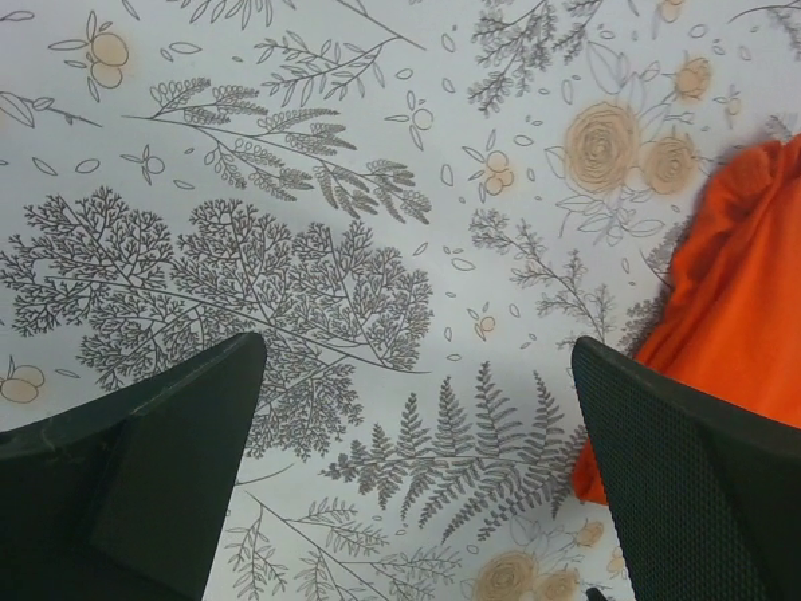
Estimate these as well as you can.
Before grasping the orange cloth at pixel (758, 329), should you move the gripper right? Write 1 for yes and 0 for no.
1
Along the approach axis only, how far from the fingertips to the orange cloth?
0.066 m
